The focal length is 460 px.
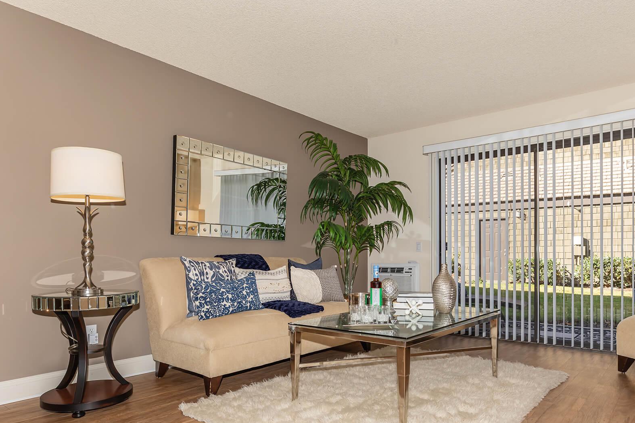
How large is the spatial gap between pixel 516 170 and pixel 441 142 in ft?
3.23

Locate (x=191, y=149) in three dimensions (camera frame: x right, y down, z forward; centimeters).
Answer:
(-107, -52, 403)

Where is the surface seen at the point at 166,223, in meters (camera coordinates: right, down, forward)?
(-1.24, 0.11, 3.86)

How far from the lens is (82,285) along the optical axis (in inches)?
112

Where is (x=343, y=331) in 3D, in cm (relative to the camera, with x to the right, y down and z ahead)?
(14, 68, 256)

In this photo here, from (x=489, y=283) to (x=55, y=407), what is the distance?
4203mm

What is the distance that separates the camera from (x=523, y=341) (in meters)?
4.73

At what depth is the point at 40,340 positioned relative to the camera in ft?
10.0

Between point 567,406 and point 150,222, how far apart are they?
3.20m

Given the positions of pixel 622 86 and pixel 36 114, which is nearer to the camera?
pixel 36 114

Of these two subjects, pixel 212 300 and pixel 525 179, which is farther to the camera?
pixel 525 179

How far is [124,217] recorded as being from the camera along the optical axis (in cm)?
356

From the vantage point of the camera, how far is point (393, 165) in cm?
611

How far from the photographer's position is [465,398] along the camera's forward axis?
267 cm

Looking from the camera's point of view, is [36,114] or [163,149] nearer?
[36,114]

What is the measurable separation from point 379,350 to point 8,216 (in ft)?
9.83

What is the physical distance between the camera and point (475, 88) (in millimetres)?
4519

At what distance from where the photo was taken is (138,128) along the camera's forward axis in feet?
12.2

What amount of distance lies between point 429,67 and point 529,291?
2.52 m

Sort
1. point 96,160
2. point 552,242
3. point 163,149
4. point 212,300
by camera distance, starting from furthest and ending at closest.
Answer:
point 552,242
point 163,149
point 212,300
point 96,160

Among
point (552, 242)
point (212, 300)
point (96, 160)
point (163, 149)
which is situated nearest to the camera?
point (96, 160)

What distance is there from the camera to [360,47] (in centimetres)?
368

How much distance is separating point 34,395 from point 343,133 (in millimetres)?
4317
